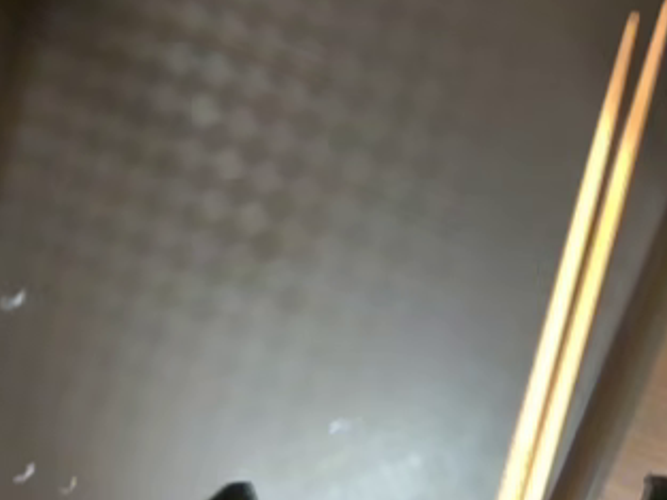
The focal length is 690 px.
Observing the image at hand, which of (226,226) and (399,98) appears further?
(226,226)

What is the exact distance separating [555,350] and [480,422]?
0.140ft

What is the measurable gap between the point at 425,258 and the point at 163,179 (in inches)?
4.67

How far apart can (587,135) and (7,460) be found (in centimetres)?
29.6

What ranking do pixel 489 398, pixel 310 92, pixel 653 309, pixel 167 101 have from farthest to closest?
pixel 167 101
pixel 310 92
pixel 489 398
pixel 653 309

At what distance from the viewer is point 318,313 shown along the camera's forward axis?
293 mm

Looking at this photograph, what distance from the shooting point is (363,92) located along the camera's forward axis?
28.6 cm

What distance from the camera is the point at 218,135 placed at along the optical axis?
30.6 cm

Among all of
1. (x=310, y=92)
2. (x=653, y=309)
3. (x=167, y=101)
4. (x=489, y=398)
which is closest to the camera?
(x=653, y=309)

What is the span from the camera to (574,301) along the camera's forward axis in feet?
0.850

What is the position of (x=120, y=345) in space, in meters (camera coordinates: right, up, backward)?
(-0.092, -0.043, -0.323)

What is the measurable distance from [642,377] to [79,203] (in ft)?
0.821

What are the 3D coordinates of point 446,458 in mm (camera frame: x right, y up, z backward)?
(46, -86, -277)

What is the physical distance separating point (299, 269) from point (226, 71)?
8.8 centimetres

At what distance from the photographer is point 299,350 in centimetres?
29.6

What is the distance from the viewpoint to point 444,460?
0.277 metres

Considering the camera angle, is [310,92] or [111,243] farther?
[111,243]

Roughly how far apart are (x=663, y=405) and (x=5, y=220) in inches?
11.63

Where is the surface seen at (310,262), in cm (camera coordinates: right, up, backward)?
(-0.9, -0.6, -29.4)

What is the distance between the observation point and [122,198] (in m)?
0.321

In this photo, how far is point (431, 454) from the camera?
279 millimetres

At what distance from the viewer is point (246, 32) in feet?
0.989

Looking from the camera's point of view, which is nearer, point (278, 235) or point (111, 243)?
point (278, 235)
